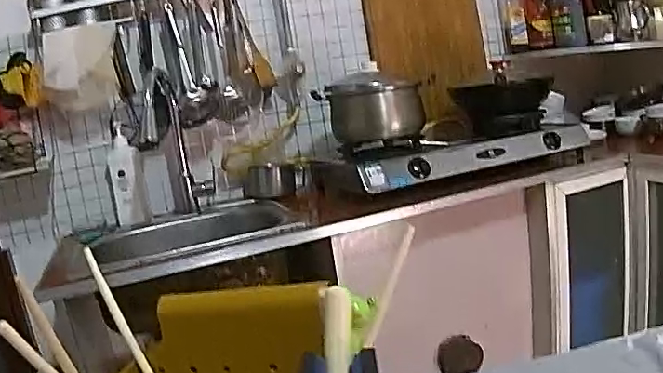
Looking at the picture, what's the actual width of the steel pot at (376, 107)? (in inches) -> Something like 8.9 inches.
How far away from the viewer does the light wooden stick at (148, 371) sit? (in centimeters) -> I'd say 32.7 centimeters.
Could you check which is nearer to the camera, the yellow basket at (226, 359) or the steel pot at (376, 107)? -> The yellow basket is closest.
